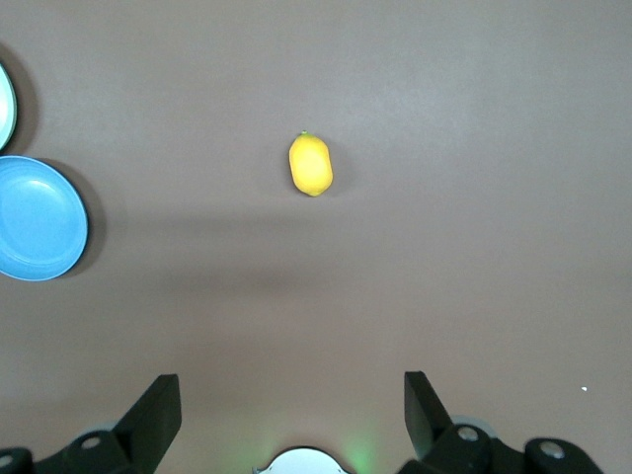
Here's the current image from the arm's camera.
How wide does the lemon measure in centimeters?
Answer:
5.6 centimetres
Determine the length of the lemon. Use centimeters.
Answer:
9.3 centimetres
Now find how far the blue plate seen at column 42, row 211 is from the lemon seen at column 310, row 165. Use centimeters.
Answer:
43.9 centimetres
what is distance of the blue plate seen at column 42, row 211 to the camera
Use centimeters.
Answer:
60.3 centimetres
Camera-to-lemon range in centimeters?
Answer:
52.2 centimetres
